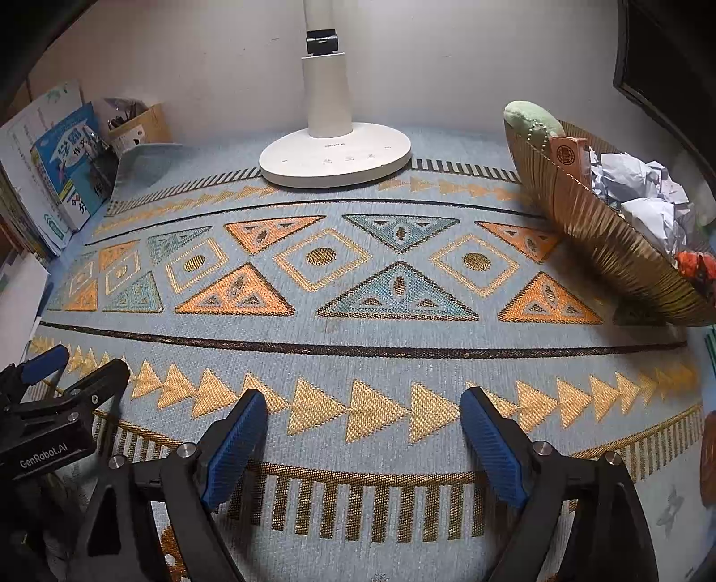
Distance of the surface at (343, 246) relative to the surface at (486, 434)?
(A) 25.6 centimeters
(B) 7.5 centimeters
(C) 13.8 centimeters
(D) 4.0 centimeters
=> (C)
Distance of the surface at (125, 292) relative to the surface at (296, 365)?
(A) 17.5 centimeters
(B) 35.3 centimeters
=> (A)
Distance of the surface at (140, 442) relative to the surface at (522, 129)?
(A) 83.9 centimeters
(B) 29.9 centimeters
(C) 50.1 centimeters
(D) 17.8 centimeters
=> (B)
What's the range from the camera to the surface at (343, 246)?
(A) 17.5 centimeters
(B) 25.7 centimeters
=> (A)
